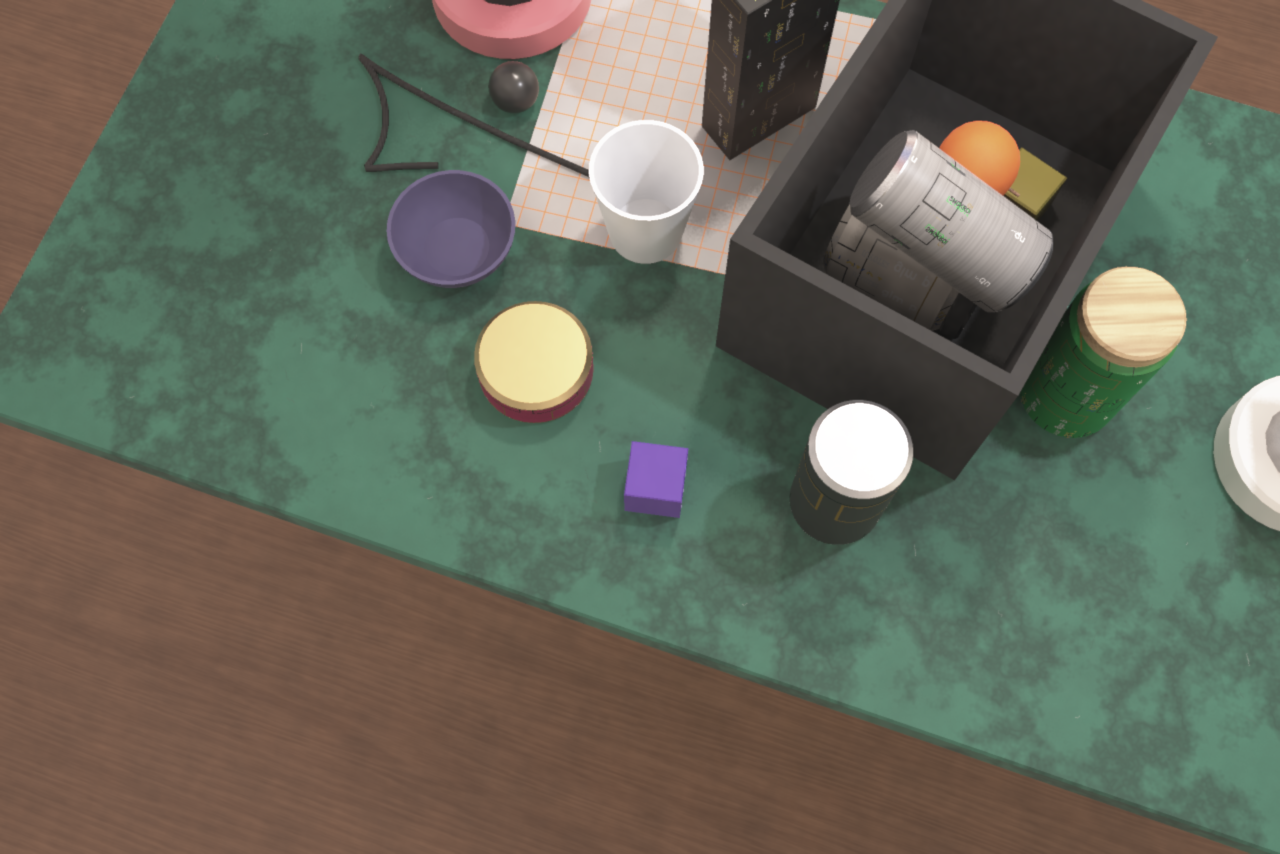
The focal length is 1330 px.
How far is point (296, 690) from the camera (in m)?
1.654
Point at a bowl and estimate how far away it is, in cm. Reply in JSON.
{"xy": [451, 228], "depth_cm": 102.0}
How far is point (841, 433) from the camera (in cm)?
83.9
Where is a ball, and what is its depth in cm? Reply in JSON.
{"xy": [513, 87], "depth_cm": 102.5}
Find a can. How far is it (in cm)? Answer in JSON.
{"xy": [951, 222], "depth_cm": 83.8}
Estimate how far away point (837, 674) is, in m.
0.909
